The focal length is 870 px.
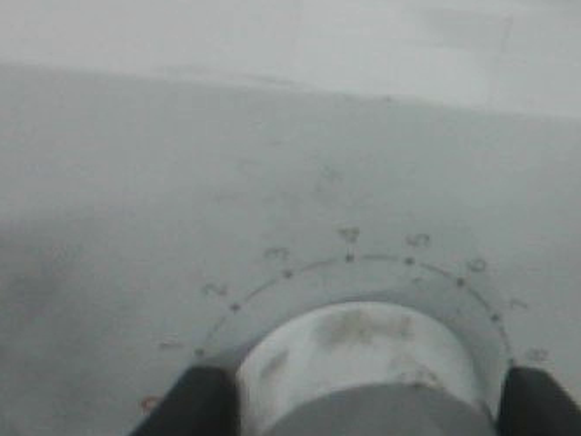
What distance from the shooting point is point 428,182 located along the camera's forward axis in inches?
4.27

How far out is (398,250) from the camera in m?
0.112

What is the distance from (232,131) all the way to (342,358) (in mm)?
30

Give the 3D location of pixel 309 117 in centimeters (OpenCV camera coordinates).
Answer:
(0.2, -1.2, 10.5)

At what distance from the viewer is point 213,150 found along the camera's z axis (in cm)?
10.5

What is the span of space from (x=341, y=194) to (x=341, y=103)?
1.1 cm

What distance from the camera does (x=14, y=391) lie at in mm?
116

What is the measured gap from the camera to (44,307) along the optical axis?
112 mm

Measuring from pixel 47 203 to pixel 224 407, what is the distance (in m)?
0.033

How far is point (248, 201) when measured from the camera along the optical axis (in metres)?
0.108

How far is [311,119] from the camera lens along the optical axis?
105mm

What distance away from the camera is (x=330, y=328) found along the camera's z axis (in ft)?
0.363

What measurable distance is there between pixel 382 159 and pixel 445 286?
0.79 inches

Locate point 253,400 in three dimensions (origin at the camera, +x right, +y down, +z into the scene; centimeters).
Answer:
(-0.4, 2.3, 10.9)

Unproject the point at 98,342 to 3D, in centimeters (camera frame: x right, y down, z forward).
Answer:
(-2.4, 1.6, 11.4)

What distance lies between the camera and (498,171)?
0.109 meters

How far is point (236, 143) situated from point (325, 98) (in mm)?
12

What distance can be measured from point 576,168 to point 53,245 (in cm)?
6.6
